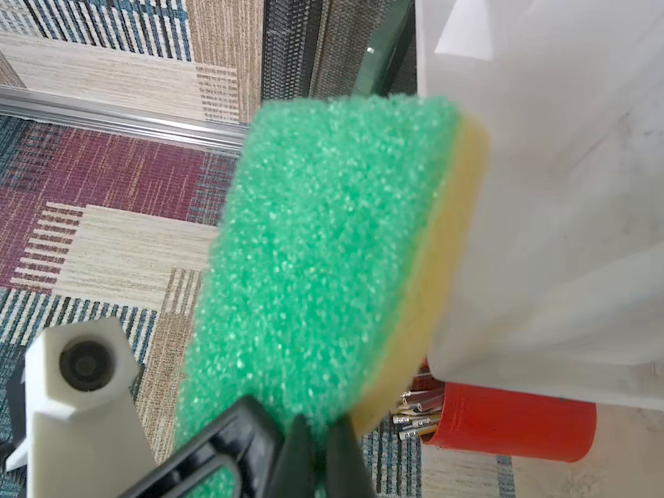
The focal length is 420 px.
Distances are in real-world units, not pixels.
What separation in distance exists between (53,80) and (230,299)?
727mm

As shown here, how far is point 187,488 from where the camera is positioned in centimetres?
11.4

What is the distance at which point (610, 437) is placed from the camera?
0.428 metres

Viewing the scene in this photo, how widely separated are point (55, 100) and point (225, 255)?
0.750 metres

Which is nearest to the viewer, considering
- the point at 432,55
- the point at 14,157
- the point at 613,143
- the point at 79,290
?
the point at 613,143

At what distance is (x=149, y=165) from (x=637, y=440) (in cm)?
72.3

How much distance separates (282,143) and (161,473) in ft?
0.306

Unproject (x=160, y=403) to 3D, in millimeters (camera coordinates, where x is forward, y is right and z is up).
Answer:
(592, -235, -192)

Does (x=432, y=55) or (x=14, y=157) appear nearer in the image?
(x=432, y=55)

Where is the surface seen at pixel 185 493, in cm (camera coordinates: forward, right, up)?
(12.0, -4.0, -6.1)

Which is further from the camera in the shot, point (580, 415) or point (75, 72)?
point (75, 72)

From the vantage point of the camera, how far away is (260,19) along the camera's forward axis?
53.7cm

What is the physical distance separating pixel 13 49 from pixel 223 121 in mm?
321

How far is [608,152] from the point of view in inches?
6.67

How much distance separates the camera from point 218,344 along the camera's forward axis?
12.7 cm

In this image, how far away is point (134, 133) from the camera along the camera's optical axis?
719 millimetres

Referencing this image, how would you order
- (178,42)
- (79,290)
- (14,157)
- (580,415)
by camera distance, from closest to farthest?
(580,415) → (178,42) → (79,290) → (14,157)

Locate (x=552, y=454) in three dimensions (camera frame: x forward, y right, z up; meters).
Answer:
(0.463, 0.225, -0.192)

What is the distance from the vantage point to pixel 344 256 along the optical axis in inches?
4.27

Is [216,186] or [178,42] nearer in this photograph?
[178,42]

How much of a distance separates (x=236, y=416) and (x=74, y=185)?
704 millimetres

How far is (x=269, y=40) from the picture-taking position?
519 mm

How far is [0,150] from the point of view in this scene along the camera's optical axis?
671mm
